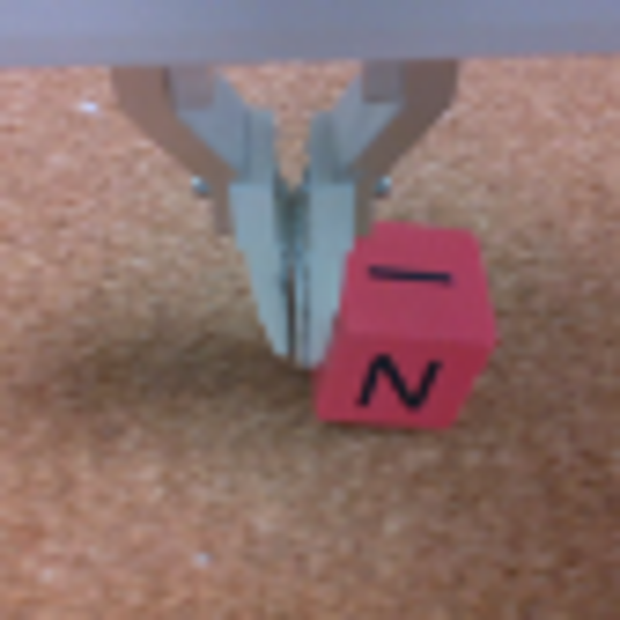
Operator: Between pixel (476, 335) and pixel (535, 431), which is further from where the shot was taken?
Robot: pixel (476, 335)
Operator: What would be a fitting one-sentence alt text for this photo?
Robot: A metal gripper points down beside a red block with black markings on a speckled brown surface.
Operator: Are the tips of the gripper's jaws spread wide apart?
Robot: No, the tips of the jaws are close together.
Operator: What depth would a depth sensor at the camera report for the point seen at (151, 483)? No need to be exact.
Robot: about 0.18 m
Operator: Which is closer to the camera if you compare pixel (557, 269) and pixel (136, 512)?
Robot: pixel (136, 512)
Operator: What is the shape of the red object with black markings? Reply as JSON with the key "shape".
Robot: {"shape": "cube"}
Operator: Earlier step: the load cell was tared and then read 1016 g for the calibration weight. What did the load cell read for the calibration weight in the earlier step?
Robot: 1016 g
